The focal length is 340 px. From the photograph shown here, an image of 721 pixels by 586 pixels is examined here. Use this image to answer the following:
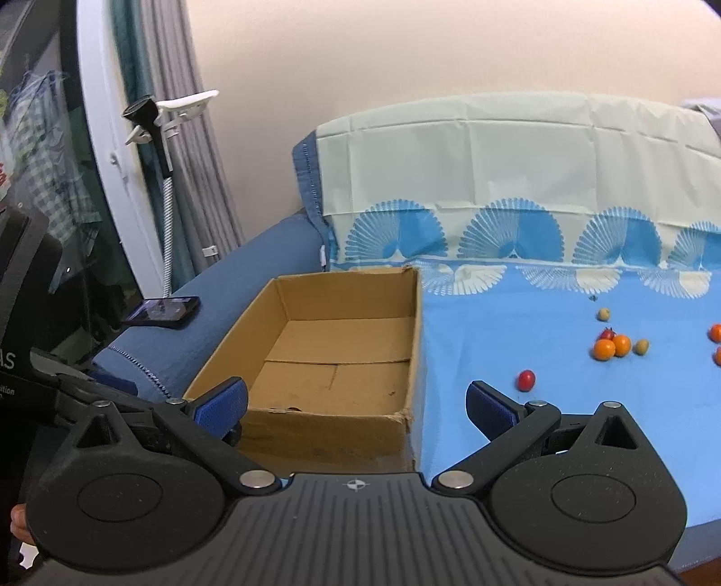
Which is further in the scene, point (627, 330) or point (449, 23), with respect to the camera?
point (449, 23)

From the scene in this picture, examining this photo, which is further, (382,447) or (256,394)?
(256,394)

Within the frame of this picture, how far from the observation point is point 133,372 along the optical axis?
40.1cm

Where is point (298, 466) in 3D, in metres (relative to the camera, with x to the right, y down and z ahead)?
(-0.072, 0.201, 0.376)

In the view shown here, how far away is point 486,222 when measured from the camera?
751mm

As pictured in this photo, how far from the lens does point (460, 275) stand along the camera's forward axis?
0.772 m

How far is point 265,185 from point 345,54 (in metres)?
0.548

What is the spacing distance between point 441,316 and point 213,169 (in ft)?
3.200

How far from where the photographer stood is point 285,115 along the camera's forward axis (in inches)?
38.74

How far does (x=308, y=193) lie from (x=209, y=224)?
0.444 meters

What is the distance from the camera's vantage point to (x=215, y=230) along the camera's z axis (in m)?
1.131

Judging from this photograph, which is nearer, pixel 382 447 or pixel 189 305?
pixel 382 447

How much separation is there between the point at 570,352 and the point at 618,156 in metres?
0.522

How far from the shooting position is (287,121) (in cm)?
99.4

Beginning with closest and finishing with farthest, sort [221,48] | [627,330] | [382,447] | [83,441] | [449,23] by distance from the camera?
[83,441] → [382,447] → [627,330] → [449,23] → [221,48]

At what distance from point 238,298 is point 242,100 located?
32.91 inches

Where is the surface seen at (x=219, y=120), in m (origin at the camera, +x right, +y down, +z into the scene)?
(-0.518, -0.683, 1.062)

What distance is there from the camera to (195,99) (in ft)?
2.324

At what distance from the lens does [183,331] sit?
0.487 m

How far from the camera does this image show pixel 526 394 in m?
0.443

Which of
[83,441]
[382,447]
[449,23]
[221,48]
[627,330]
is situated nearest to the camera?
[83,441]

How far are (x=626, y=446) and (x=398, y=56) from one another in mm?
1035

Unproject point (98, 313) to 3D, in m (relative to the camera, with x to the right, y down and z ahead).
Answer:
(-1.581, 0.068, 1.618)
